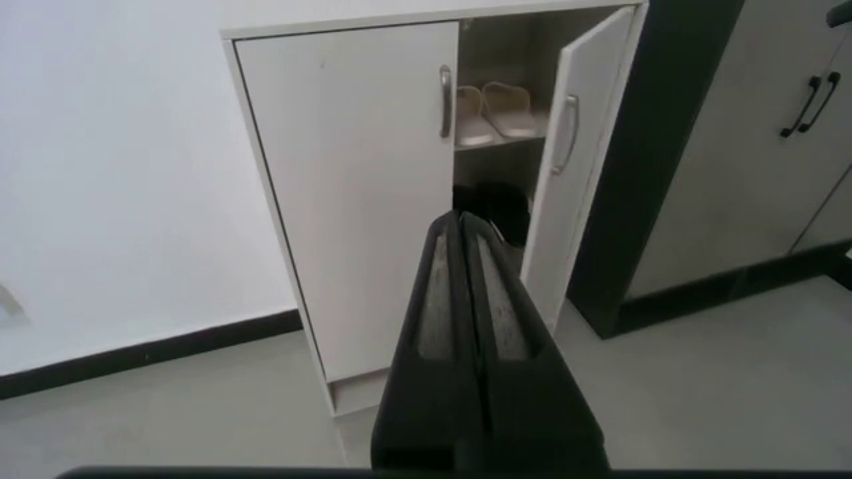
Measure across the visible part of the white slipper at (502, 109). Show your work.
Physical span ≈ 7.6 cm
Opposite edges: (483, 111), (530, 108)
Apparent span = √((530 − 483)² + (111 − 108)²) = 47 px
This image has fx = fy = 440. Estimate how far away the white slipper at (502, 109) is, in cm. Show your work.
Depth = focal length × physical span ÷ apparent span = 440 × 7.6 ÷ 47 = 71.1 cm
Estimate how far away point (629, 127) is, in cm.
77.7
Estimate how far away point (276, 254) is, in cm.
86.5
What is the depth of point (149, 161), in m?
0.692
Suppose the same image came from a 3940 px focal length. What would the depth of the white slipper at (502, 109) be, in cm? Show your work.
Depth = focal length × physical span ÷ apparent span = 3940 × 7.6 ÷ 47 = 637.1 cm
